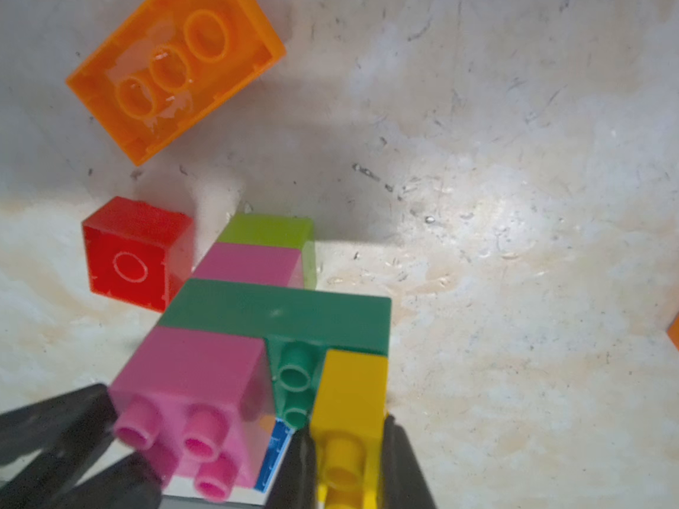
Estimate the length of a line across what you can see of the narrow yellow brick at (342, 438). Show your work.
True size ≈ 1.4 cm
Edge pixels: (311, 436), (381, 442)
Apparent size = √((381 - 311)² + (442 - 436)²) = 70 px
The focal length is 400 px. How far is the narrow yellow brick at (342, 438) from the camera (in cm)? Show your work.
Distance from the camera = focal length × true size / apparent size = 400 × 1.4 / 70 = 8.0 cm
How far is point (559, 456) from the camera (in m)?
0.200
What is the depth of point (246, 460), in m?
0.094
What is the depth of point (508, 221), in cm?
14.2
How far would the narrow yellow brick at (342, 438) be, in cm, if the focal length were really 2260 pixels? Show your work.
Distance from the camera = focal length × true size / apparent size = 2260 × 1.4 / 70 = 45.2 cm
